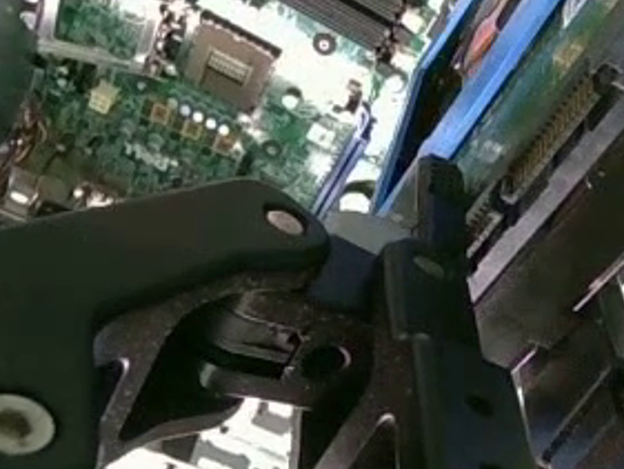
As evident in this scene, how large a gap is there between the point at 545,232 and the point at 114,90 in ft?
1.292

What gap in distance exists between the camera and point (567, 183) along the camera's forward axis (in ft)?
0.428

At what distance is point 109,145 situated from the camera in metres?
0.524

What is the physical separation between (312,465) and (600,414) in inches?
1.75

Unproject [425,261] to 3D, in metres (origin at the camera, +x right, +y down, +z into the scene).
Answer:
(0.015, 0.004, 0.117)

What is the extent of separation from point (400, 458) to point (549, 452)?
53 millimetres

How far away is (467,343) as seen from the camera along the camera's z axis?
103 mm

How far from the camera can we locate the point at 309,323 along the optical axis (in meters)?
0.110

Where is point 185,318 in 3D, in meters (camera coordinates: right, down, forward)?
(-0.015, 0.010, 0.108)

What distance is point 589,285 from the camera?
137mm

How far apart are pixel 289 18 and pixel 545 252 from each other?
12.83 inches

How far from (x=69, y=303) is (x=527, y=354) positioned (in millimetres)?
84

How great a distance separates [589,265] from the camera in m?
0.135

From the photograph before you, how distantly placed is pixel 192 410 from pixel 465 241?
46 millimetres

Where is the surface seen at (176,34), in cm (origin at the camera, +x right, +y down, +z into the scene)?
(-6.5, -9.8, 46.2)

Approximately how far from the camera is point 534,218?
0.134 metres

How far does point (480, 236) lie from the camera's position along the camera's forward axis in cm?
14.1

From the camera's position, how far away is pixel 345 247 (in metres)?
0.121
